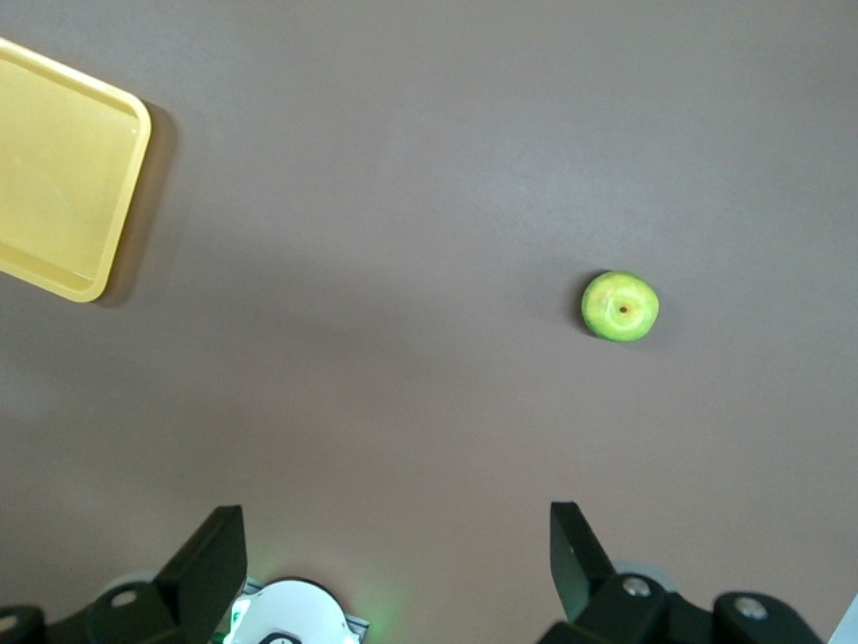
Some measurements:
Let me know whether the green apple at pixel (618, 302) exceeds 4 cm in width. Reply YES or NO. YES
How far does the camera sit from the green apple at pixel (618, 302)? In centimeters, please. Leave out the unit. 56.7
